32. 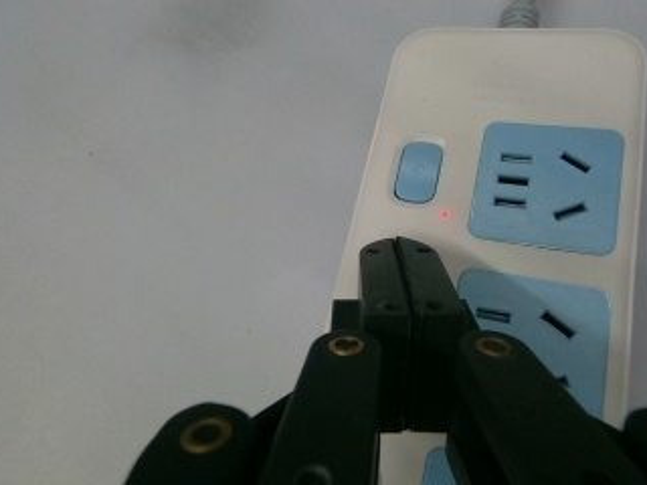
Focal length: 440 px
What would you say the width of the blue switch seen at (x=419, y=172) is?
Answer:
~0.4 inches
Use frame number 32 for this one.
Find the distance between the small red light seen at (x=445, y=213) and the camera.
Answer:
~4.5 inches
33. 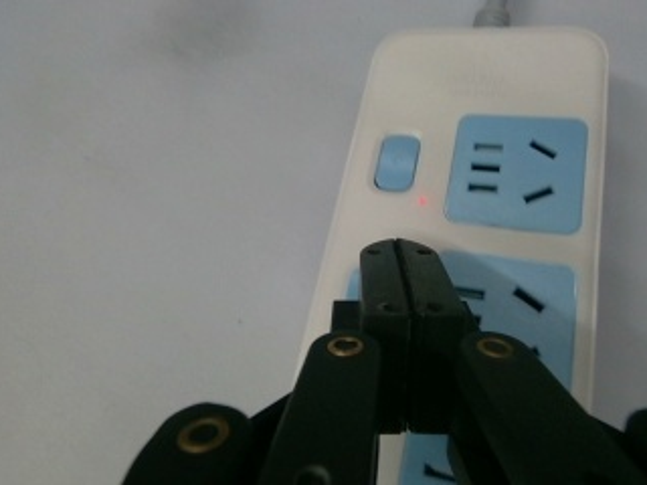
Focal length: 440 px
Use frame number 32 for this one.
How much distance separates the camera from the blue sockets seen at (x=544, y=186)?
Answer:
~4.3 inches
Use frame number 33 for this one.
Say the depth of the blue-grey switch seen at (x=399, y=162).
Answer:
~5.0 inches
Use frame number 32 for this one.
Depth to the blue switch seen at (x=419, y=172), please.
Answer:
~4.7 inches
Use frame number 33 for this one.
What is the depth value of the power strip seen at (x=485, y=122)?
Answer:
~4.9 inches
